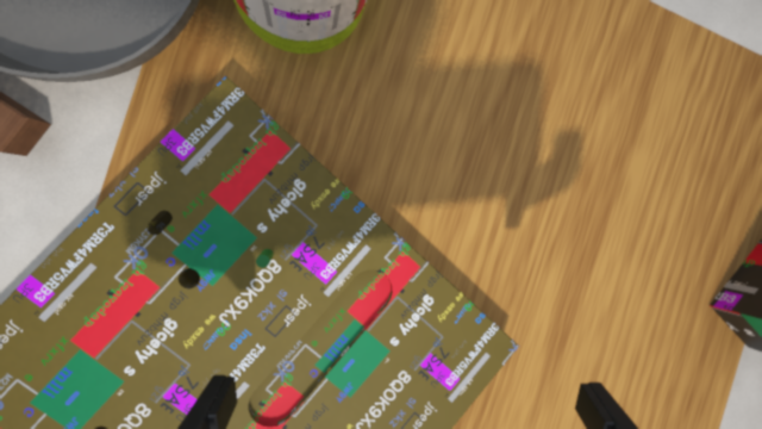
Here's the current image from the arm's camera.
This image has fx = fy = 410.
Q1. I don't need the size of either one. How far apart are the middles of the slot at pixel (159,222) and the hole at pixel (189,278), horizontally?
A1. ~24 mm.

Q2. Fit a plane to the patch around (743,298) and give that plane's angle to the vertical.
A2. ~0 deg.

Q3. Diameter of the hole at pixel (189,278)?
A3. ~8 mm.

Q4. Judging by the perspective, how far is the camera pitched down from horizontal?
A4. ~79 deg.

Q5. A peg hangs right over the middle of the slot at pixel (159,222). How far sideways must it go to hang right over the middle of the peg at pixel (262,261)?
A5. ~41 mm.

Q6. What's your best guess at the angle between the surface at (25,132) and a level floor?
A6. ~89 deg.

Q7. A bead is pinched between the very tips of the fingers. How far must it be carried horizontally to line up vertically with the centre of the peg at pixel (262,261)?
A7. ~57 mm.

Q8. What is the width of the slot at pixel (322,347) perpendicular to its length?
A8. ~18 mm.

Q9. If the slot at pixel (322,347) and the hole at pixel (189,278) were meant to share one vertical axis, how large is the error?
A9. ~58 mm.

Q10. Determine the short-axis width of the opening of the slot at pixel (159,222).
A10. ~6 mm.

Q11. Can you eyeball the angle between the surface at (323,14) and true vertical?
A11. ~0 deg.

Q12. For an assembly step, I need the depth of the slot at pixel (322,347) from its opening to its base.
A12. ~4 mm.

